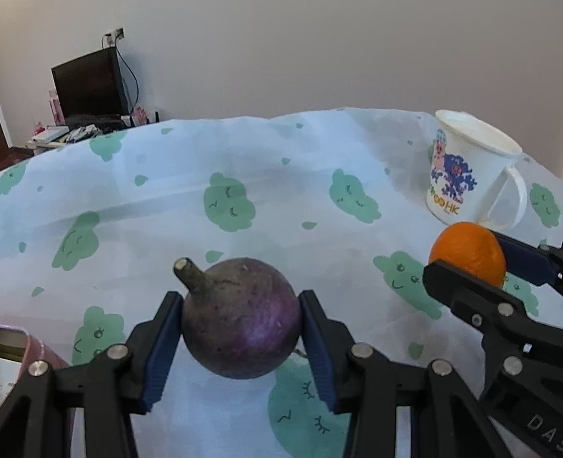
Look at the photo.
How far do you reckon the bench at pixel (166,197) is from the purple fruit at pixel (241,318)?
They're about 18.6 centimeters apart.
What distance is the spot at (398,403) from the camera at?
That's 6.8 centimeters.
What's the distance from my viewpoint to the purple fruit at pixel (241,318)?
Depth: 9.0 centimeters.
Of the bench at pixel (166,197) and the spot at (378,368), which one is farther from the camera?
The bench at pixel (166,197) is farther.
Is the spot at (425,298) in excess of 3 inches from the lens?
Yes
